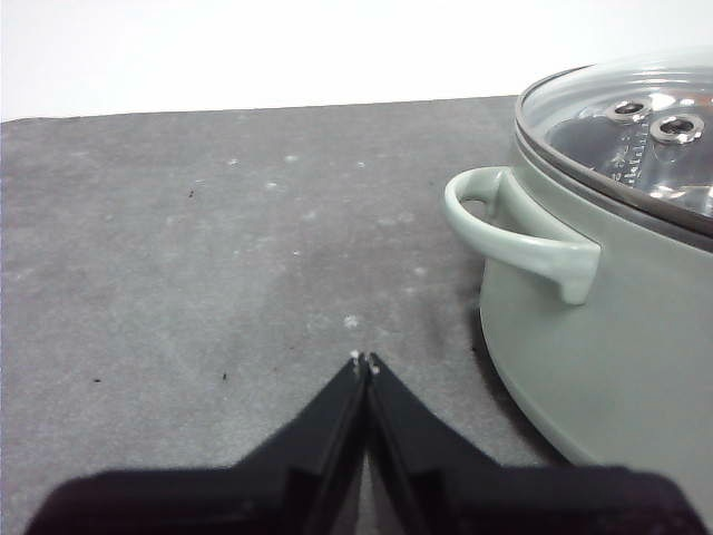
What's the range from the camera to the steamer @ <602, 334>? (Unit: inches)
It's 7.4 in away.
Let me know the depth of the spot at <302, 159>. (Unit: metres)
About 0.573 m from the camera.
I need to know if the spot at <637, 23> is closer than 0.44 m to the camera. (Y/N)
N
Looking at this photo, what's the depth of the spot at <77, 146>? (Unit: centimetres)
It's roughly 62.9 cm from the lens.
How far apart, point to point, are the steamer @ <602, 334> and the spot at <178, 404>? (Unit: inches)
~8.6 in
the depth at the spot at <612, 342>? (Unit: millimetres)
The camera is 185 mm from the spot at <612, 342>.
